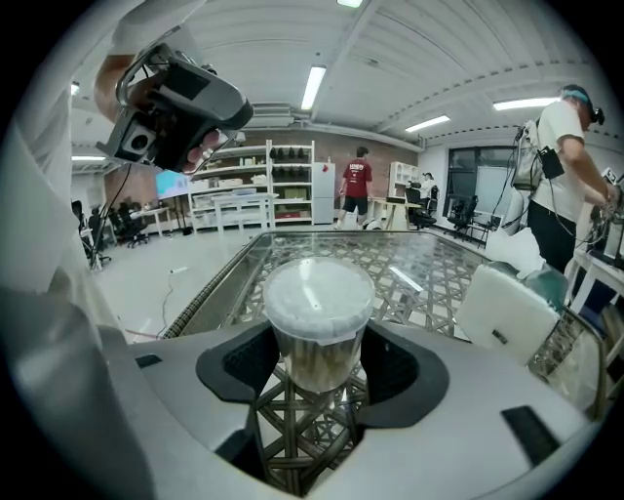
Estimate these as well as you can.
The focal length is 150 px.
Checking: how far is point <359, 118> from my camera right now (millimetres)?
Answer: About 2986 mm
Point to the cotton swab container.
Answer: <318, 327>
In this picture, how far from the camera is point <397, 245> (millimetres)?
Answer: About 383 mm
